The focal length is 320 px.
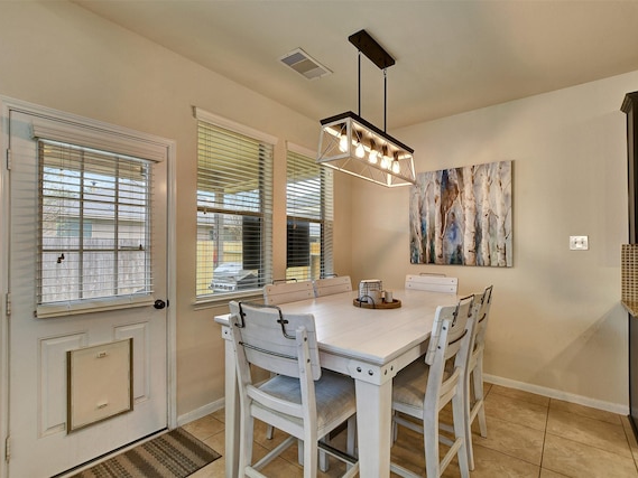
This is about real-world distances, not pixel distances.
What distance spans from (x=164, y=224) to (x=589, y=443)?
328 centimetres

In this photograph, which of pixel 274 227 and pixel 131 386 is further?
pixel 274 227

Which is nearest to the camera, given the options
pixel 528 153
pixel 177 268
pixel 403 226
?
pixel 177 268

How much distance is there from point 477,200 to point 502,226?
349 millimetres

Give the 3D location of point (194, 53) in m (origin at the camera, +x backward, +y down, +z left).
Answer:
(-2.38, -1.38, 0.92)

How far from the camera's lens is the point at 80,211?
193 centimetres

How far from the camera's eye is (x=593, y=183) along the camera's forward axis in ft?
8.62

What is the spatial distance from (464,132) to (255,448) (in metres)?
3.39

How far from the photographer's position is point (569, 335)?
2.72m

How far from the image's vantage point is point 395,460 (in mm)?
1964

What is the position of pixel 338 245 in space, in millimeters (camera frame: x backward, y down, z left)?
(-3941, 82, -239)

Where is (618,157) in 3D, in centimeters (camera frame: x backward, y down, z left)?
(-253, -66, -242)

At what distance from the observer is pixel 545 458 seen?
6.44 feet

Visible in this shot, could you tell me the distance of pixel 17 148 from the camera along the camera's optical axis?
172 cm

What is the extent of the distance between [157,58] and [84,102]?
63 centimetres

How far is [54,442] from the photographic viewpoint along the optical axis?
6.03 ft

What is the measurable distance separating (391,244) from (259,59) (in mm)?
2391

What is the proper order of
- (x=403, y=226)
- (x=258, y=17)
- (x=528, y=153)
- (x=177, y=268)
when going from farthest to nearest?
(x=403, y=226) > (x=528, y=153) > (x=177, y=268) > (x=258, y=17)

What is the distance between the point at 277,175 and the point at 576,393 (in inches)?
129

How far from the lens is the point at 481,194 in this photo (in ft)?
10.3

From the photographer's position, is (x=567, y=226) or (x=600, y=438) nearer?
(x=600, y=438)

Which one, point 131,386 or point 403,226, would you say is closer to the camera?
point 131,386

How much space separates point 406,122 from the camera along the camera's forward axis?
11.9ft
